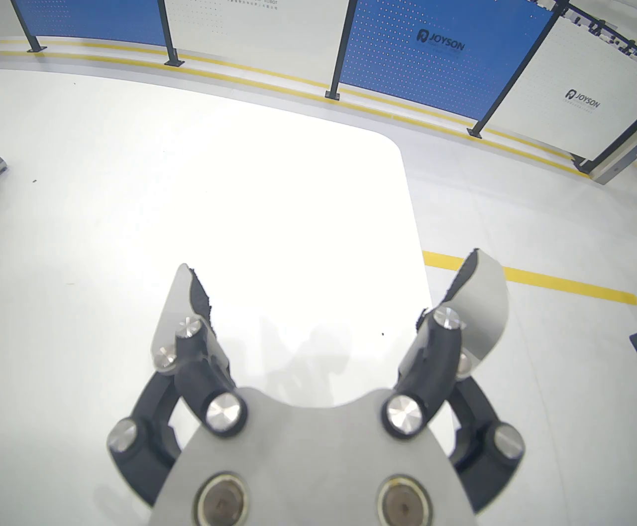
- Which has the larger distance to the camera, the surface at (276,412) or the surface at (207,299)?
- the surface at (207,299)
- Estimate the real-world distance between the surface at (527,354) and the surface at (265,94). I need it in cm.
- 237.5 centimetres
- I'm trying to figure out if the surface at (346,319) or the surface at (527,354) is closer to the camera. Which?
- the surface at (346,319)
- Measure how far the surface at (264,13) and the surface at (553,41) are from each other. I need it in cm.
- 205.0 centimetres
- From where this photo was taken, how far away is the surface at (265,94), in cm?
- 189.1 centimetres
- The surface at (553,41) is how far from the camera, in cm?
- 144.4 centimetres
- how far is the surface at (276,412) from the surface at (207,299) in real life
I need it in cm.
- 6.1 centimetres
